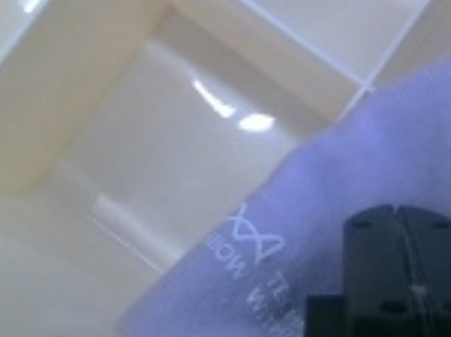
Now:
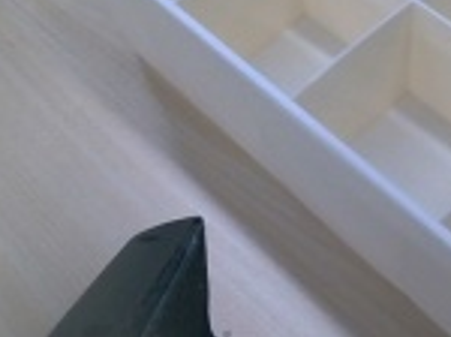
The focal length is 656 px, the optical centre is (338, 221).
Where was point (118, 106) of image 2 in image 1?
out of view
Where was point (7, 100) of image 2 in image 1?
out of view
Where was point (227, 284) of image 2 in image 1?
out of view
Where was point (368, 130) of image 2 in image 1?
out of view
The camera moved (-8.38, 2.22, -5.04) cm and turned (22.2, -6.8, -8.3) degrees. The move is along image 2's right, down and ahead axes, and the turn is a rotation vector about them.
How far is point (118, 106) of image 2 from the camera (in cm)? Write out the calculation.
In image 1: out of view, so can't triangulate
Depth ≈ 25.7 cm
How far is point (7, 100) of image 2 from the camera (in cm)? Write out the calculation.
In image 1: out of view, so can't triangulate
Depth ≈ 26.2 cm
